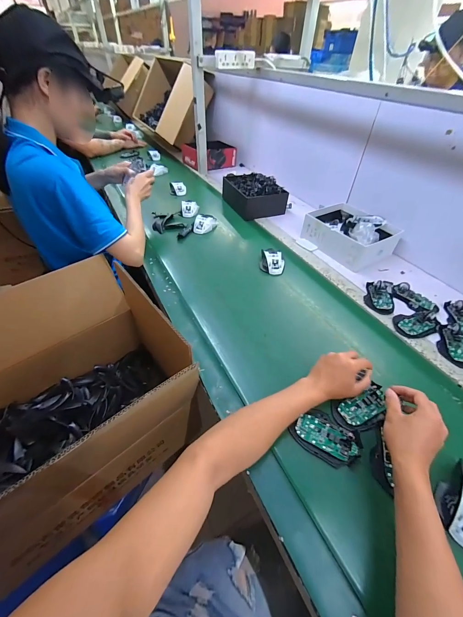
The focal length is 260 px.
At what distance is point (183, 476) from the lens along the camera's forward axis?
0.305 m

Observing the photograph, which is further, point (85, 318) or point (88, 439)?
point (85, 318)

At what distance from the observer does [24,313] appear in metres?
0.612

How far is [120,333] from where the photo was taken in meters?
0.796

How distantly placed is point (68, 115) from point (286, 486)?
0.959 meters

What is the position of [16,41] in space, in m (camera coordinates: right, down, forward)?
(-0.438, -0.544, 0.524)

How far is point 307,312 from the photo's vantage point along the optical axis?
26.42 inches

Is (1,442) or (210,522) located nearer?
(1,442)

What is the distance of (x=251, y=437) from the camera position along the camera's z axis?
405 mm

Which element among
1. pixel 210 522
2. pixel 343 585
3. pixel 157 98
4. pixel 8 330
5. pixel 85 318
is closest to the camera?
pixel 343 585

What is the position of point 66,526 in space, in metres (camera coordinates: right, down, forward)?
(-0.318, 0.422, 0.497)

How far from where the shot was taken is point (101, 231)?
65.8 centimetres

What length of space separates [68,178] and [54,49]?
0.265 metres

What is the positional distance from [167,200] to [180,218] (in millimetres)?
181

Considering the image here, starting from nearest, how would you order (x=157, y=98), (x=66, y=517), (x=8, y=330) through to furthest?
1. (x=66, y=517)
2. (x=8, y=330)
3. (x=157, y=98)

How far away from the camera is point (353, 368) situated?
0.454 m

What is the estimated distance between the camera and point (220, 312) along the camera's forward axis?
65.8cm

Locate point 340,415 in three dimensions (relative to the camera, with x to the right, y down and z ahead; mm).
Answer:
(195, 190, 458)

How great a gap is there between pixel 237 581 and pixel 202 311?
50.1 cm

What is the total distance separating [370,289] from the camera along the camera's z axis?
2.305ft

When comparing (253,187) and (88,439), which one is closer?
(88,439)

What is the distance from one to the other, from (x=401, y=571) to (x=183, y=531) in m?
0.248

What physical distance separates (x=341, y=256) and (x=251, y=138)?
98.9 cm
